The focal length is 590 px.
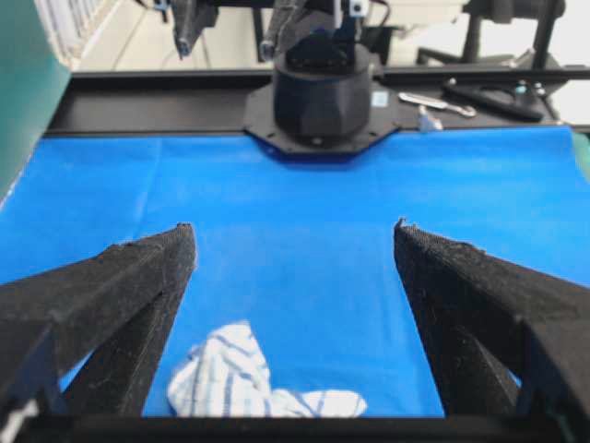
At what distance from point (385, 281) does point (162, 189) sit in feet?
0.97

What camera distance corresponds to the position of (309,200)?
26.45 inches

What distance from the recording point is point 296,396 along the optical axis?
1.437 feet

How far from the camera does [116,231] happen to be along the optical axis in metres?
0.64

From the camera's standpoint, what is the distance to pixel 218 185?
27.61 inches

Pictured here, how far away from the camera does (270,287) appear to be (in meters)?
0.56

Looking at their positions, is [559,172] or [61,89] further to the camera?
[61,89]

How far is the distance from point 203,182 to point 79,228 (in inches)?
5.99

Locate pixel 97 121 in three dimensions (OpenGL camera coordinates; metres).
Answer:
(-0.270, 0.139, -0.846)

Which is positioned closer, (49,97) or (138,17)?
(49,97)

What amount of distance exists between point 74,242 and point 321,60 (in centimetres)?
35.3

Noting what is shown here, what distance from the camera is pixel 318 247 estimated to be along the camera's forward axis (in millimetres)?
607

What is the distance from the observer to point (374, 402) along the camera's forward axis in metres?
0.46

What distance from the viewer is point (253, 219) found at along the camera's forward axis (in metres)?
0.65

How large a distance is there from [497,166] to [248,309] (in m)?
0.37

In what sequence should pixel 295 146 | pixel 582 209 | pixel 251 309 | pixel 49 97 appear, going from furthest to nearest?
pixel 49 97, pixel 295 146, pixel 582 209, pixel 251 309

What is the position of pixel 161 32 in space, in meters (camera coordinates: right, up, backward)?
(-0.630, 0.947, -3.003)

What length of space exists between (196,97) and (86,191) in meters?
0.27

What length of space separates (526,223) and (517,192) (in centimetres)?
5.8

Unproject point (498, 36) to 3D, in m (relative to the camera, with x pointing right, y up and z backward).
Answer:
(0.795, 0.674, -2.177)

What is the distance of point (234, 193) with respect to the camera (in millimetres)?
689

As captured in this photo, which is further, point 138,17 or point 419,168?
point 138,17

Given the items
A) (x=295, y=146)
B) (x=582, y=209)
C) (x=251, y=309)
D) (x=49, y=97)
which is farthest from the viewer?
(x=49, y=97)
